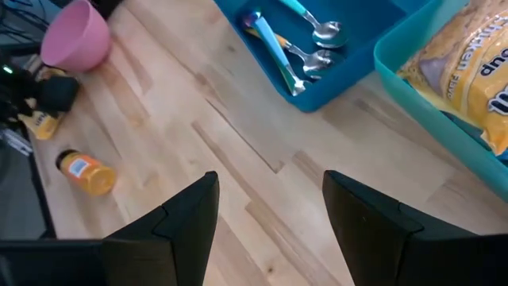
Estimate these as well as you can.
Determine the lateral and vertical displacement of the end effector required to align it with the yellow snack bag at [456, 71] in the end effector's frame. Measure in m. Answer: 0.144 m right; 0.037 m up
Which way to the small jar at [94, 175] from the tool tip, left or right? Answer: left
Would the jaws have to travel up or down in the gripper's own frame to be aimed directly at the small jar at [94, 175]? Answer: down
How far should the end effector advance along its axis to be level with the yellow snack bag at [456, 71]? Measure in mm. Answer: 106 mm
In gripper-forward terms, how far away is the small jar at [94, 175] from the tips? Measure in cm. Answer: 25.7 cm
